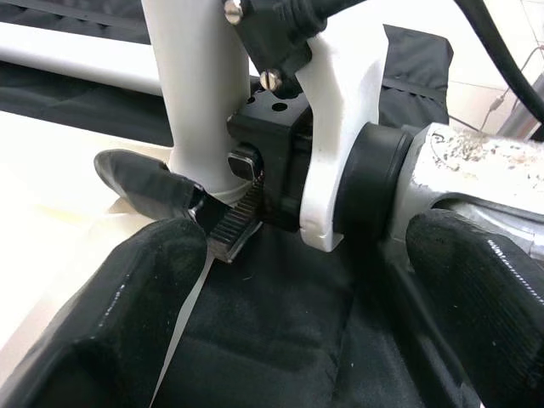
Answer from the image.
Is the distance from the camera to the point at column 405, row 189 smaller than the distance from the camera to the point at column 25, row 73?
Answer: yes
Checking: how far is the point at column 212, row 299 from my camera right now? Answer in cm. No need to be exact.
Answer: 17
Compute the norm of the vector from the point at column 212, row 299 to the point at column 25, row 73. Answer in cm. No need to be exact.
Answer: 24
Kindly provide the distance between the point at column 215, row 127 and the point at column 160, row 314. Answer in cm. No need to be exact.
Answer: 9
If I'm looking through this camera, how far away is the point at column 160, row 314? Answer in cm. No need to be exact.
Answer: 7
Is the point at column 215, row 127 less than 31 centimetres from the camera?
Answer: yes
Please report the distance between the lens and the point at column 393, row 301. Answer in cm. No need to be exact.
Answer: 17
